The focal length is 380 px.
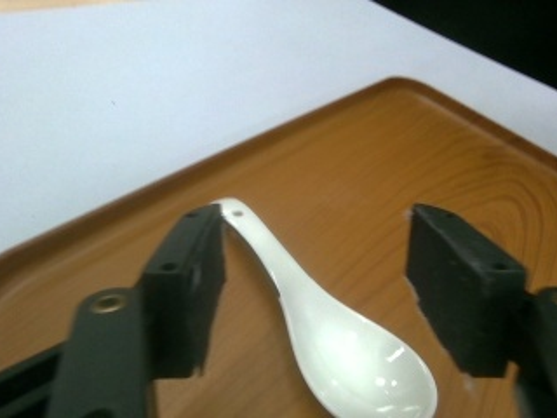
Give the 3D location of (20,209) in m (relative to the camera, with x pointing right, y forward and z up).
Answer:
(-0.123, 0.179, 0.000)

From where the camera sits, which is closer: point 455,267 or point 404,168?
point 455,267

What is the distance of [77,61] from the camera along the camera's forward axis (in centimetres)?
27.5

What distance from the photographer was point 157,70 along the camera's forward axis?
291 mm

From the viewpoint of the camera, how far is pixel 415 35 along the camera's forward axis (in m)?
0.481

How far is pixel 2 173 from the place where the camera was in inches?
7.54

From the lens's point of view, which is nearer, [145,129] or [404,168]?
[145,129]

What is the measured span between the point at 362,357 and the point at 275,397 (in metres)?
0.037

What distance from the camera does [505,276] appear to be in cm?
6.2

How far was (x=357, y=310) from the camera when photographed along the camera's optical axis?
0.582 feet

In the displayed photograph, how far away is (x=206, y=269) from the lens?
0.290ft

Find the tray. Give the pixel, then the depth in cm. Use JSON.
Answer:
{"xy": [470, 183], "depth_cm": 27.2}

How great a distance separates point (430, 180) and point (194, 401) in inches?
8.19

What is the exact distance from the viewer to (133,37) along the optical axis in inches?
12.51

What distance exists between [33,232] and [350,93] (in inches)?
9.49

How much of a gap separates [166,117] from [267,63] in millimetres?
128

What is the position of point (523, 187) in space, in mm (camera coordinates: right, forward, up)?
(185, 283, 16)

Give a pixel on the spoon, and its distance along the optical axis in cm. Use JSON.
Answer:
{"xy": [329, 340], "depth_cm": 15.1}

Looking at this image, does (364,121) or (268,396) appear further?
(364,121)
